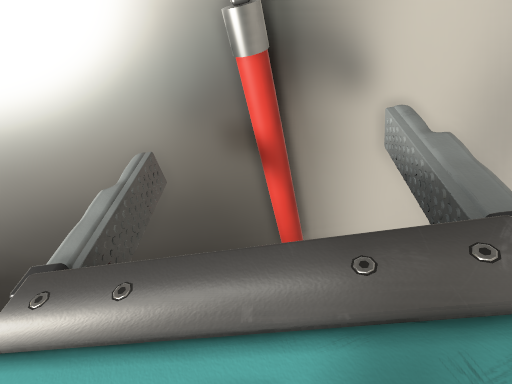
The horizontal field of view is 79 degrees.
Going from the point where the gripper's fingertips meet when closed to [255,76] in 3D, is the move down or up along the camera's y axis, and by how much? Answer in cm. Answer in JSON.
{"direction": "up", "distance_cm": 3.5}

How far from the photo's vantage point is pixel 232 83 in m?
0.17

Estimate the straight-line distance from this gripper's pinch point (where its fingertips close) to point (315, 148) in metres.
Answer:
0.05

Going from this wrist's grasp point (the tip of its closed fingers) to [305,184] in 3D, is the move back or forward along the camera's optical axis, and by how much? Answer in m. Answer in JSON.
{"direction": "forward", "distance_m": 0.056}

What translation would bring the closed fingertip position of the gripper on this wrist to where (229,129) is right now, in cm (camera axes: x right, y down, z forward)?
(-2.1, -1.6, 3.4)

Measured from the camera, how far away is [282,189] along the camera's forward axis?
190mm

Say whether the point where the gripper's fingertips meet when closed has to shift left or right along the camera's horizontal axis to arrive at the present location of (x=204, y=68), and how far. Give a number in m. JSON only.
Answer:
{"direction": "left", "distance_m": 0.032}

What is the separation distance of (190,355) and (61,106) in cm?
18.3

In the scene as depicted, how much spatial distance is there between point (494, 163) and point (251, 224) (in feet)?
0.53

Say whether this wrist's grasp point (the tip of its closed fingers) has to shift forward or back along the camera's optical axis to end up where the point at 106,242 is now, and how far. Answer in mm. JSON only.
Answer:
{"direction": "back", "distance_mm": 42}

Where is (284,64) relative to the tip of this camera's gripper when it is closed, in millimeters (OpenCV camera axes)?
(10, -45, 10)

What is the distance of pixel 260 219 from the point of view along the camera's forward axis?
228 millimetres

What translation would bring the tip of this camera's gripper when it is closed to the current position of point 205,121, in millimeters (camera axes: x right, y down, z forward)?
(-35, -20, 32)

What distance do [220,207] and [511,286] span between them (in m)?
0.19

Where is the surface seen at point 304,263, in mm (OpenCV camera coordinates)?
(10, 14, 62)

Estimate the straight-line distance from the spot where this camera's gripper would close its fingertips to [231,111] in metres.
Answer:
0.04

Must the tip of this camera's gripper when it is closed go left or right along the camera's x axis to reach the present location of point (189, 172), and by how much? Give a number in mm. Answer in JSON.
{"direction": "left", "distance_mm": 49}

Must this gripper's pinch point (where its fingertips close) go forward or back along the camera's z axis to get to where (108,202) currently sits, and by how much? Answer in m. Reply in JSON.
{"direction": "back", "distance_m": 0.029}

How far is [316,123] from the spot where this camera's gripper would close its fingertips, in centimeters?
4.6

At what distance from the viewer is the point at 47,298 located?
0.07m
